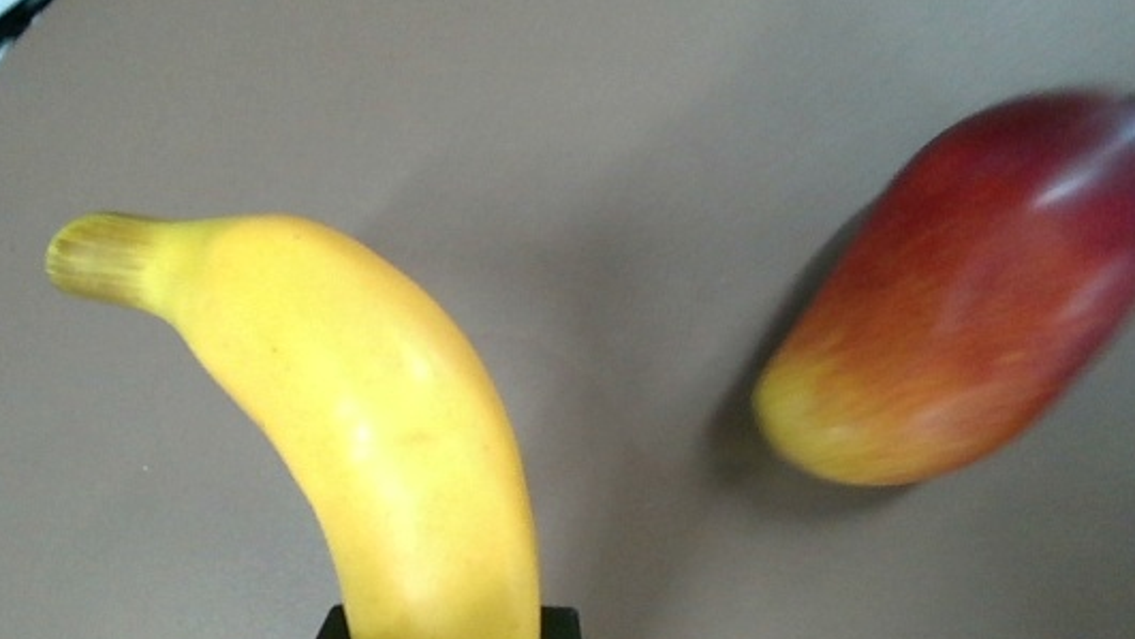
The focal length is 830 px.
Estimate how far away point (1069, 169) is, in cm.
18.8
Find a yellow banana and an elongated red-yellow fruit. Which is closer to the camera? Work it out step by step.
Yellow banana: pixel (390, 466), depth: about 13.3 cm
Elongated red-yellow fruit: pixel (977, 328), depth: about 19.1 cm
Compare the depths: 13.3 < 19.1
Closer to the camera: yellow banana
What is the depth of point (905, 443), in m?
0.203
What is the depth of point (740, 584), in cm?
25.4
